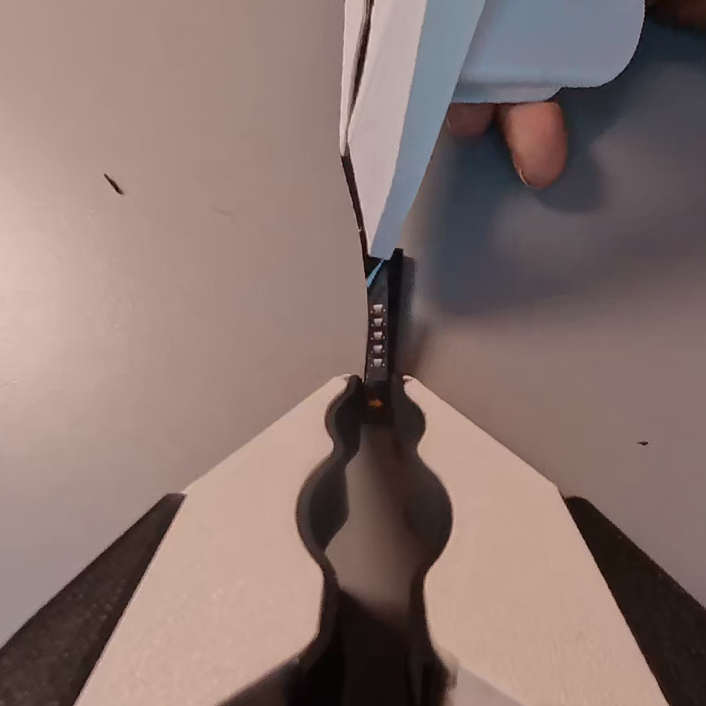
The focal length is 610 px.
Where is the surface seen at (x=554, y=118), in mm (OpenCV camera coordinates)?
(54, -59, 168)

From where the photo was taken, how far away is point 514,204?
0.176m

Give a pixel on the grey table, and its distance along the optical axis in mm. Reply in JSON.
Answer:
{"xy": [7, 264], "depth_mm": 176}

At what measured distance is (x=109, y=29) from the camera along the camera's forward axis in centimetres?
20.5

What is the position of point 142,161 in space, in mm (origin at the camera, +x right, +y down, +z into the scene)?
(-59, -52, 187)

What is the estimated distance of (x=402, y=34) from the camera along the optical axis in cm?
12.8

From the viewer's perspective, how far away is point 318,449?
105 mm

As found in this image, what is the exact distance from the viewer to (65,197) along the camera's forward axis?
0.602 ft

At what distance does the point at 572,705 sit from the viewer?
0.060 meters

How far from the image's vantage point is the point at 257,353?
0.163 meters

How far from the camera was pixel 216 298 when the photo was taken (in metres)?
0.170
